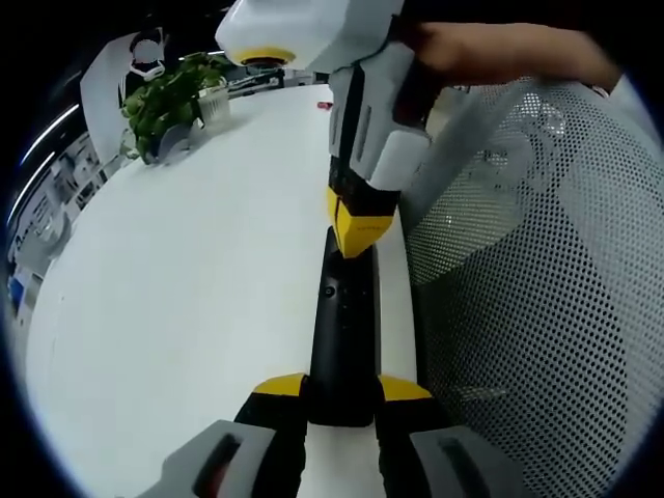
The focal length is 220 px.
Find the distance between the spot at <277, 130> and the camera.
Roughly 15.8 in.

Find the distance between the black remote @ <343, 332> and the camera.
Roughly 5.2 in.

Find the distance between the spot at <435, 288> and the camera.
Roughly 6.7 in.

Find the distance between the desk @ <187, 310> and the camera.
Roughly 6.0 in.

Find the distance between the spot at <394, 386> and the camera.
Roughly 3.5 in.

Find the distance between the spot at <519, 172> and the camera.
Roughly 4.2 in.

